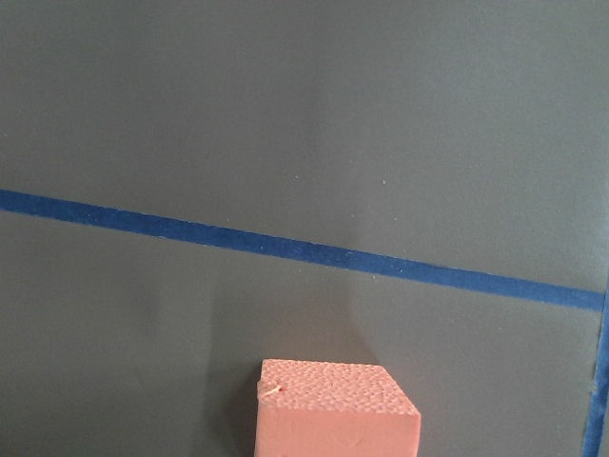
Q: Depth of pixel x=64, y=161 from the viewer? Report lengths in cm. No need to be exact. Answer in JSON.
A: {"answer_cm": 21}
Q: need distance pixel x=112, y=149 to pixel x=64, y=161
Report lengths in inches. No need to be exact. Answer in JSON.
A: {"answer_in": 1}
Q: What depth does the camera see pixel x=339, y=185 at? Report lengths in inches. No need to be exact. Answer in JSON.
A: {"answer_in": 9}
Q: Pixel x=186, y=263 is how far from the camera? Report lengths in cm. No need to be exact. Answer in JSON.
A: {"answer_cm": 21}
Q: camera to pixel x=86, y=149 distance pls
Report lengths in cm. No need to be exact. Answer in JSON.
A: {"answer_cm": 21}
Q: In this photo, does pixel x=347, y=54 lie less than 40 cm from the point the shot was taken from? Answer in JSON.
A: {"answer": true}
